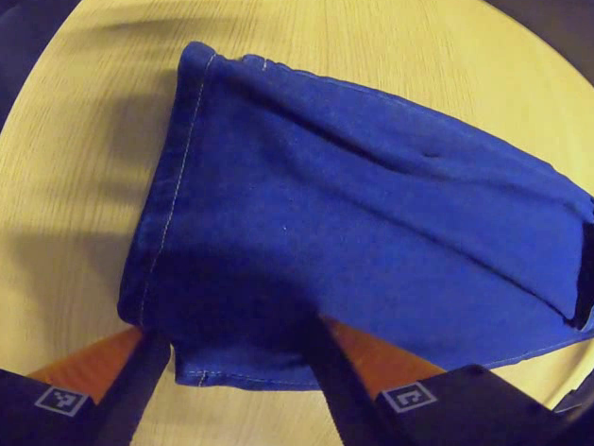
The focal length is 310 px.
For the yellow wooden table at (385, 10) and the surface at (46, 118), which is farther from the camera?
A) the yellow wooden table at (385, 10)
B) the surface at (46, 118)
A)
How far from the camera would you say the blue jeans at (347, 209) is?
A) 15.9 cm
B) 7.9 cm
A)
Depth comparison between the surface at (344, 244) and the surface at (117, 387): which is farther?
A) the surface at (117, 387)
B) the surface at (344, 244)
B)
